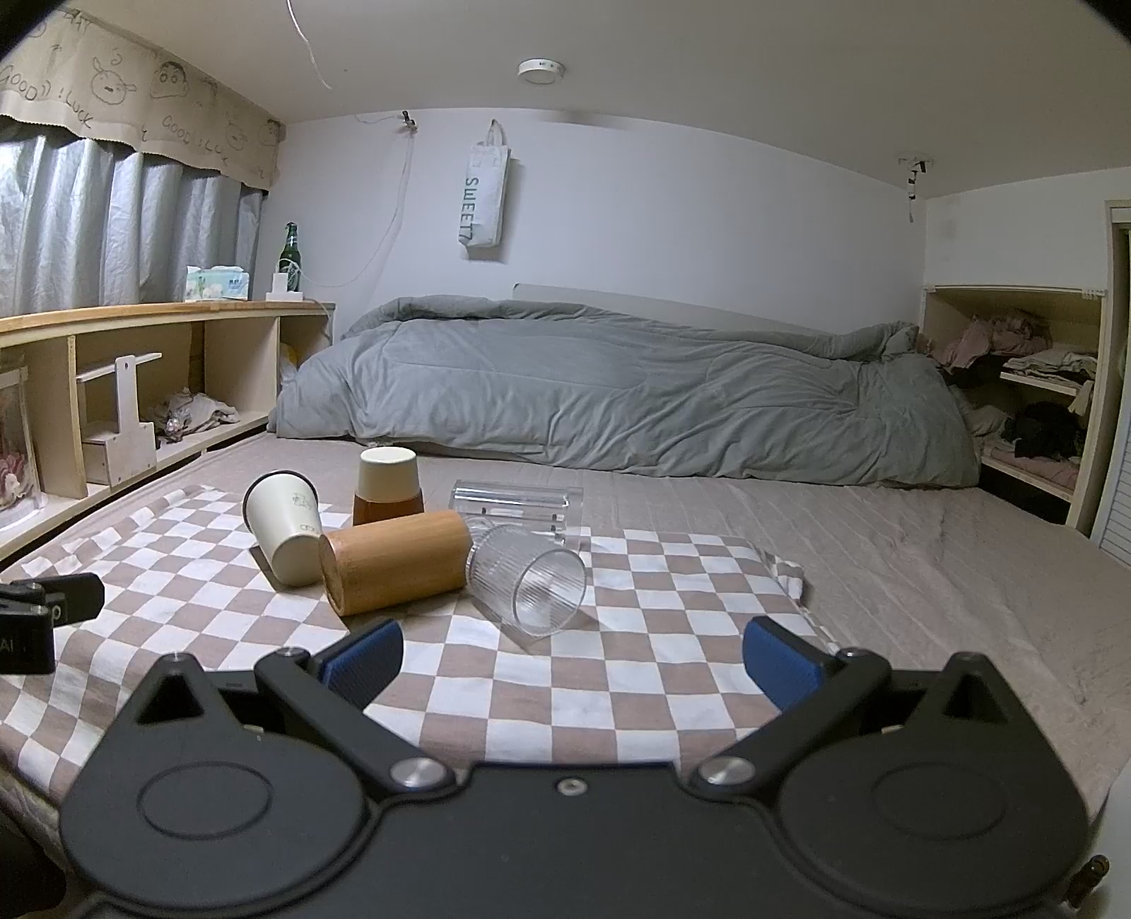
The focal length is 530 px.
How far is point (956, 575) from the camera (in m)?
0.70
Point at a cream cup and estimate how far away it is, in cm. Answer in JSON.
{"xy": [283, 527], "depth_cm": 40.6}
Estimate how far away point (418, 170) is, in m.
1.30
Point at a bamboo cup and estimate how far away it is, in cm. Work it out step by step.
Location: (393, 563)
Edges: (386, 518), (407, 603)
Apparent span = √((407 − 386)² + (603 − 518)²) = 88 px
True span ≈ 7.0 cm
Depth = focal length × true span ÷ apparent span = 530 × 7.0 ÷ 88 = 42.2 cm
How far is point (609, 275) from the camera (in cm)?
143.8
